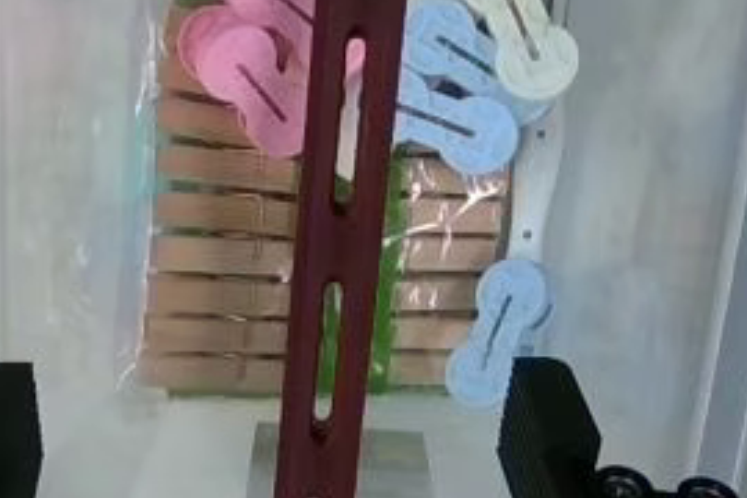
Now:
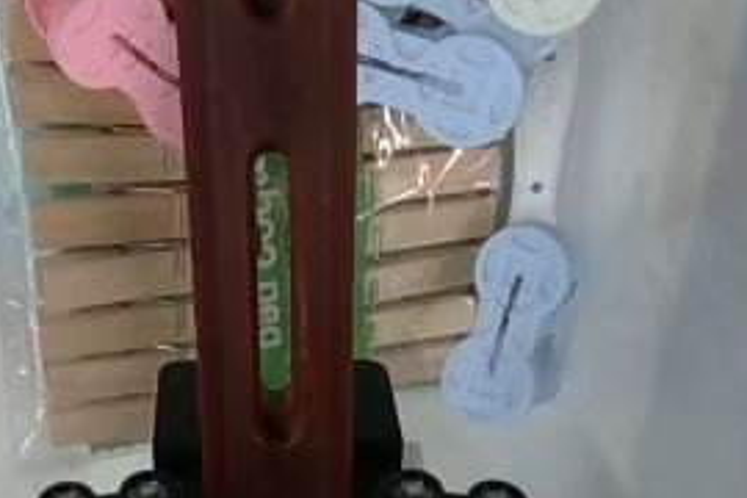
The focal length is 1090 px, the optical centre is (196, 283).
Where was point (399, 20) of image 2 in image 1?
[435, 86]
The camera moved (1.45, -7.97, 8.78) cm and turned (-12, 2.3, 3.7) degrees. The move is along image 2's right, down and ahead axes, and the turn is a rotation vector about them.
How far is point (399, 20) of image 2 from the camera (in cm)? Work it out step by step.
In image 1: (435, 86)
Lens distortion: small
Without the rotation = (435, 86) rotated by (12, -2.3, -3.7) degrees = (382, -175)
Parallax in y = -175 − 20 = -195 px
Pixels from centre = -175 − 283 = -458 px
Depth = (focal length × move down − pixels from centre × move ahead) / parallax = (1090 × (-7.97) − (-458) × 8.78) / (-195) = (-8687.3 − (-4021.24)) / (-195) = -4666.06 / (-195) = 23.9 cm
